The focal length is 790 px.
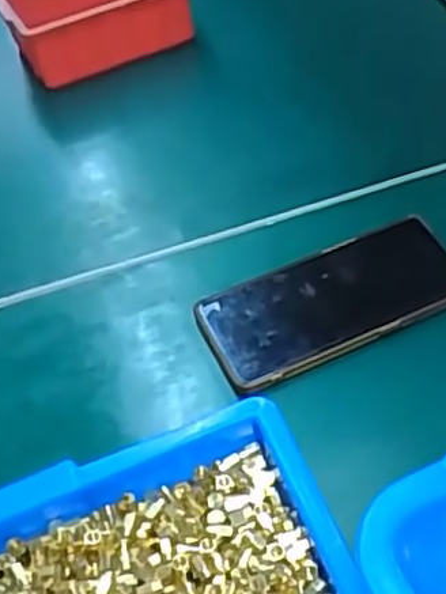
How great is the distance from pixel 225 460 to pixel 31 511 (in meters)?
0.095

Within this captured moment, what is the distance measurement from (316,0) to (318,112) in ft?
0.461

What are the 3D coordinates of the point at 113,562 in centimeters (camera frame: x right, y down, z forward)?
(-5.2, 12.6, 36.9)

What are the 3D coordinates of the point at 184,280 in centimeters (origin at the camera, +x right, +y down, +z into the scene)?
(-2.5, -1.0, 52.4)

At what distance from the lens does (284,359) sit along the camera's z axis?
45.9 centimetres

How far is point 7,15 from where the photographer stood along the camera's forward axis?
26.82 inches

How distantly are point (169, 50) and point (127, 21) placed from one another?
0.048m

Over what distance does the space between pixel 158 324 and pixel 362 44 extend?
41.3 cm

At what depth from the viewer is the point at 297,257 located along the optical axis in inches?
20.10

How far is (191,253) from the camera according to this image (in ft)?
1.776

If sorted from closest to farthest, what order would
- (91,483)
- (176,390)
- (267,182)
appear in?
(91,483), (176,390), (267,182)

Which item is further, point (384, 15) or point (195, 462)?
point (384, 15)

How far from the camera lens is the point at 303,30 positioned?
2.532ft

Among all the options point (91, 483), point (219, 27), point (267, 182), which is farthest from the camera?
point (219, 27)

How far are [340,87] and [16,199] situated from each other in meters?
0.769

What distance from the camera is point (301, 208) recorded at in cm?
55.5

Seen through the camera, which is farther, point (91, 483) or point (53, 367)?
point (53, 367)

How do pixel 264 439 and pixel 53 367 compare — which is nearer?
pixel 264 439

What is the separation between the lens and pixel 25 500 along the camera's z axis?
373 millimetres

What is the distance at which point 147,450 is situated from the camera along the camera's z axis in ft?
1.261

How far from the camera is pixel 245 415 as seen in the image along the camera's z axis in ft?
1.286

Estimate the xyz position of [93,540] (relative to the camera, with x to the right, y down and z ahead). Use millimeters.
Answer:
(-62, 116, 372)

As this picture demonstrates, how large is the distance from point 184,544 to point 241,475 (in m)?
0.044
